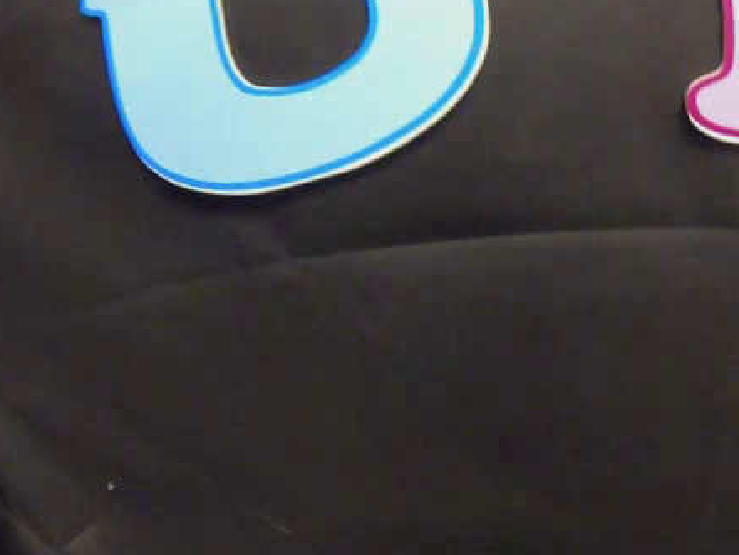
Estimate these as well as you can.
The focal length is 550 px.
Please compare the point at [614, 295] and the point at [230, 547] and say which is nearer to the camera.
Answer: The point at [614, 295] is closer.
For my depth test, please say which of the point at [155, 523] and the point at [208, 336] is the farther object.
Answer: The farther one is the point at [155, 523].
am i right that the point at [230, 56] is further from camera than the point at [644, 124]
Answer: Yes.
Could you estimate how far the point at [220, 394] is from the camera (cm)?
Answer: It's 49.4 centimetres away.
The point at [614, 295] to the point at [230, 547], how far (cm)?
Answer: Somewhere around 56.7 centimetres.
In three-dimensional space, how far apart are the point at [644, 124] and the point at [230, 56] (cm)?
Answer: 29.1 centimetres
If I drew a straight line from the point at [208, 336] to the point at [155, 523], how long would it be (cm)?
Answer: Around 36.9 centimetres, point to point.
